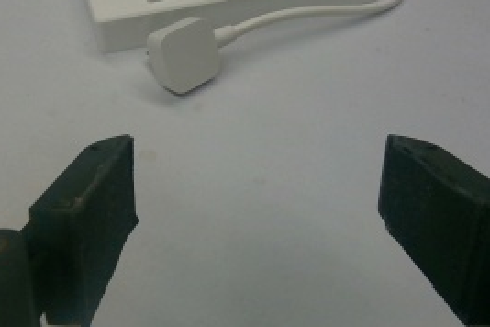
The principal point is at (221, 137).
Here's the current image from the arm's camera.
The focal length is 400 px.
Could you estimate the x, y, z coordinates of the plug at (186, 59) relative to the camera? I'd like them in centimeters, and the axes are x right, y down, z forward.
(-1.9, -4.3, 22.2)
